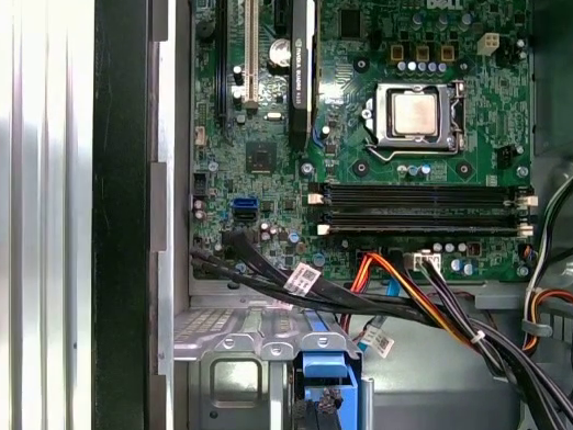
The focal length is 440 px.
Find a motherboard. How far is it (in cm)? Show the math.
Position in the image: (362, 106)
Edges: (193, 131), (530, 131)
Size in the image = 530 - 193 = 337 px
Real size ≈ 24.5 cm
Distance from the camera = focal length × real size / size in the image = 440 × 24.5 / 337 = 32.0 cm
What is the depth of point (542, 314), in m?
0.30
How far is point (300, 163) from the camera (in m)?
0.31
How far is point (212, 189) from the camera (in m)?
0.31
